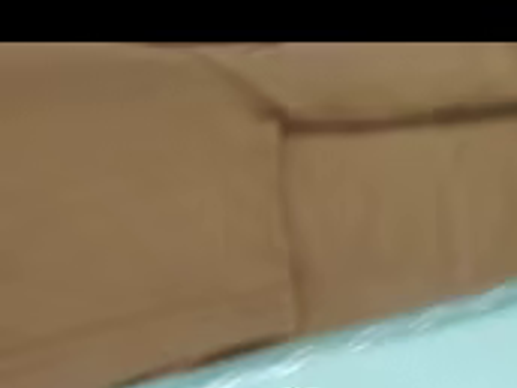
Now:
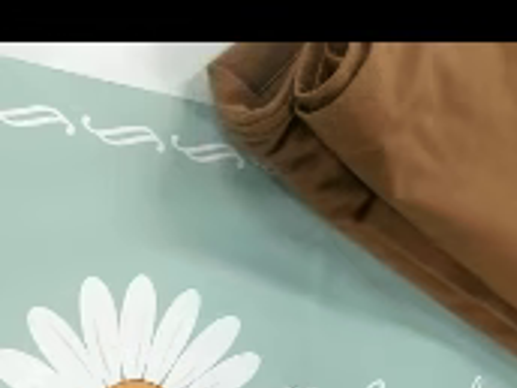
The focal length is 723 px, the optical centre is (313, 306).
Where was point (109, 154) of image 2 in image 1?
out of view
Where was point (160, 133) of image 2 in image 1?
out of view
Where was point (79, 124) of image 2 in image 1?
out of view
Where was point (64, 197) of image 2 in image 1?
out of view
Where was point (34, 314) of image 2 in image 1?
out of view
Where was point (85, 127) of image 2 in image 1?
out of view
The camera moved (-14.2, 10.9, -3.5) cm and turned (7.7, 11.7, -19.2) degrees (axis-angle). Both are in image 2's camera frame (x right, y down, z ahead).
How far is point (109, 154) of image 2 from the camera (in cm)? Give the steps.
In image 1: out of view, so can't triangulate
Estimated depth ≈ 27.4 cm
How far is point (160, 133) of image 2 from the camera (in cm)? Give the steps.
In image 1: out of view, so can't triangulate
Estimated depth ≈ 28.4 cm
